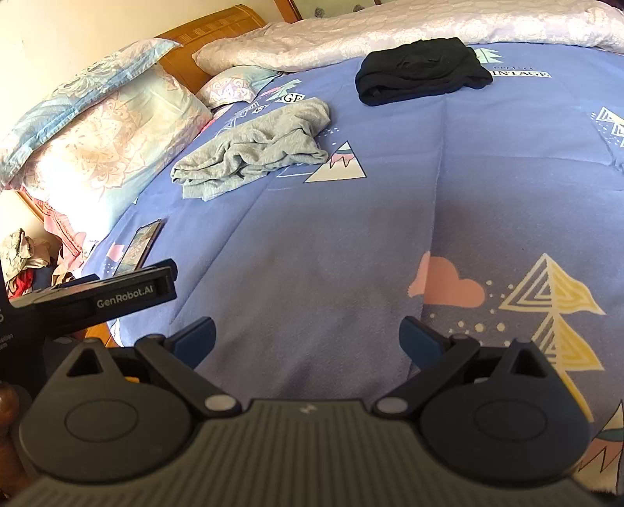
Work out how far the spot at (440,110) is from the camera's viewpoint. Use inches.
14 in from the camera.

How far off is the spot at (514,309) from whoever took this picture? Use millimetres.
Maybe 163 mm.

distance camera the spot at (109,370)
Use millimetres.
59 mm from the camera.

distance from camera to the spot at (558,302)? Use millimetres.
Estimated at 149 mm.

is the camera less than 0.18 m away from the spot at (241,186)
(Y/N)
N.

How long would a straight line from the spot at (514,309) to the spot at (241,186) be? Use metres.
approx 0.39 m

